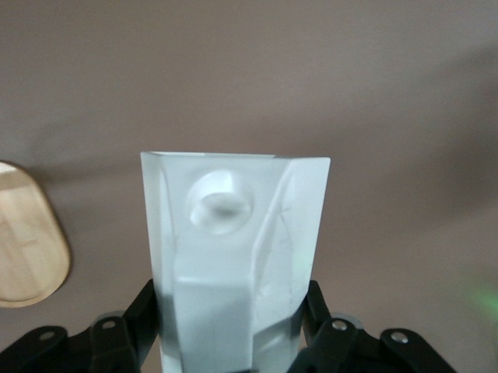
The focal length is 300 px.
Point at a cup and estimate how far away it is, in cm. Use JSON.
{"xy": [233, 256], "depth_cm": 10.8}
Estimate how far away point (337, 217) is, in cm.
57.2
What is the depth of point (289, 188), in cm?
11.4
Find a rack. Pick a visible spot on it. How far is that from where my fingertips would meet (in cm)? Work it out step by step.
Where the fingertips would meet: pixel (232, 303), depth ≈ 16.4 cm
Rack: pixel (27, 242), depth ≈ 43.3 cm
Ahead = object depth - fingertip depth = 43.3 - 16.4 = 26.9 cm
Right of the fingertips ≈ -31.4 cm
Down from the fingertips ≈ 1.4 cm
Straight-line distance = √(ahead² + right² + down²) = √(26.9² + (-31.4)² + 1.4²) = 41.4 cm
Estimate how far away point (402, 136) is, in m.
0.583
